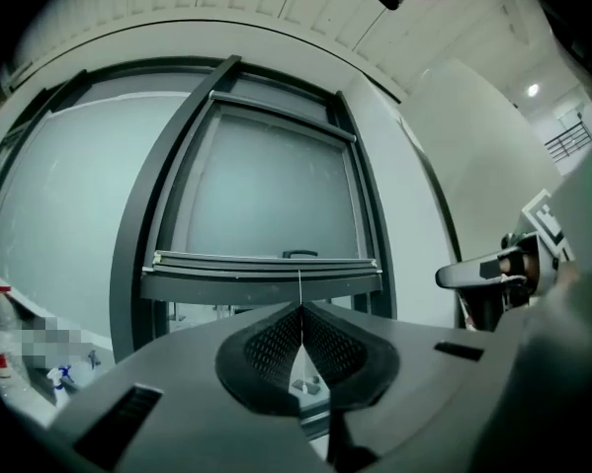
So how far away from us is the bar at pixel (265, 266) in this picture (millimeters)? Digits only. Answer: 426
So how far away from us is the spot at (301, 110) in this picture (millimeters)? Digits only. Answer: 914
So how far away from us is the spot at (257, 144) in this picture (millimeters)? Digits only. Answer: 624
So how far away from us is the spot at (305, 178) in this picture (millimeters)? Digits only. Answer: 679
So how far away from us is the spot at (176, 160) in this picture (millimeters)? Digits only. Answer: 385
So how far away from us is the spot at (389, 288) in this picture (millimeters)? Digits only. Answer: 561
